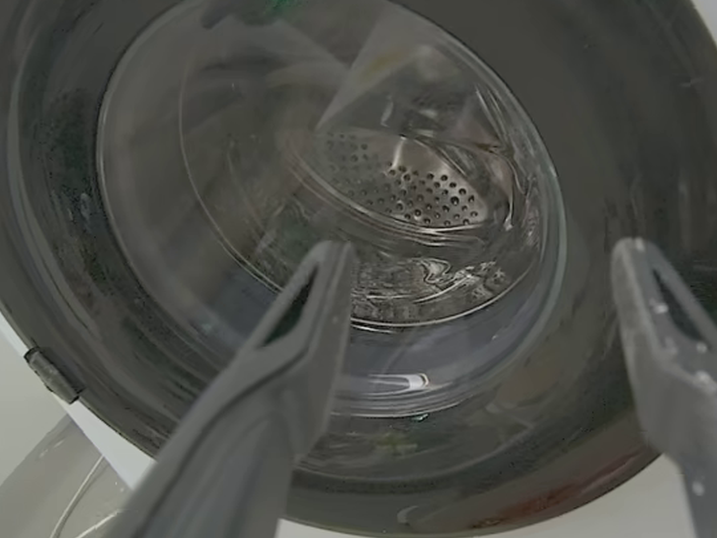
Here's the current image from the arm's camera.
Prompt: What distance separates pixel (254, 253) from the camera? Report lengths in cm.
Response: 51 cm

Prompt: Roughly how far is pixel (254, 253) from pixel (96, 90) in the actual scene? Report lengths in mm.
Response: 155 mm

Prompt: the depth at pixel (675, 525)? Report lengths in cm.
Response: 48 cm

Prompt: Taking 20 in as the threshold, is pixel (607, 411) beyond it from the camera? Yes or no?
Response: no

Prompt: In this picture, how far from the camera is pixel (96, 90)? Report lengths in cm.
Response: 41 cm

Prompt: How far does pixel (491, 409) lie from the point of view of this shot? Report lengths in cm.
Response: 45 cm

